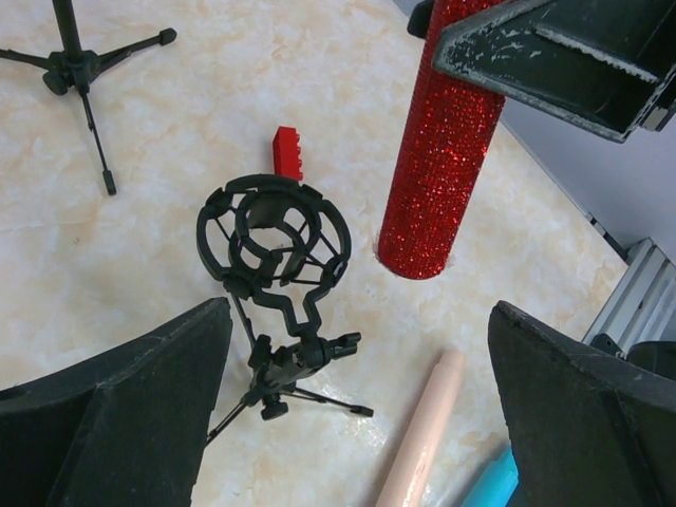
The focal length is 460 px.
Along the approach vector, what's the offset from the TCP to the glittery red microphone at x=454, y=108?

about 8.2 centimeters

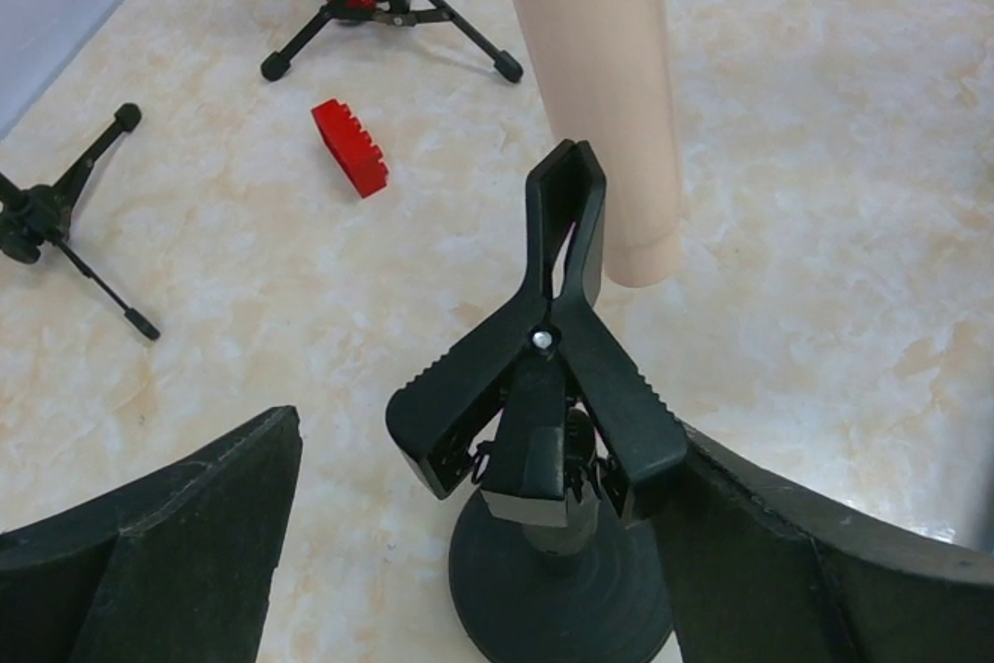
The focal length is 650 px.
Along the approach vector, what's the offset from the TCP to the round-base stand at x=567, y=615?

about 1.6 centimeters

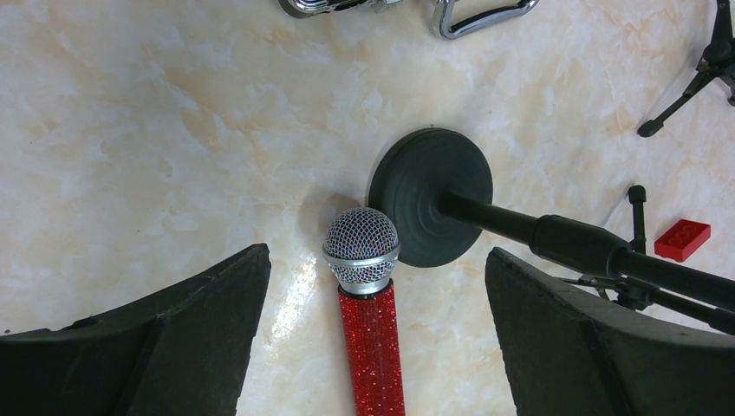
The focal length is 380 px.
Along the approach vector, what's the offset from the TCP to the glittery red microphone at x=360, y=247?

about 4.7 centimeters

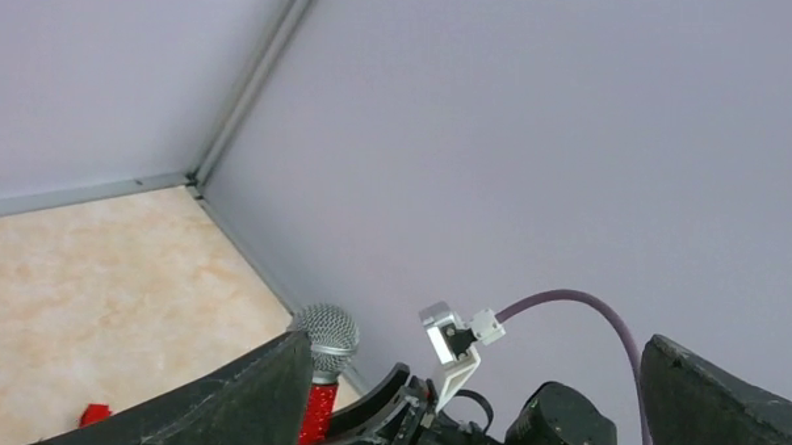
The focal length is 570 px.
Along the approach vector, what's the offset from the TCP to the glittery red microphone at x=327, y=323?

about 14.1 centimeters

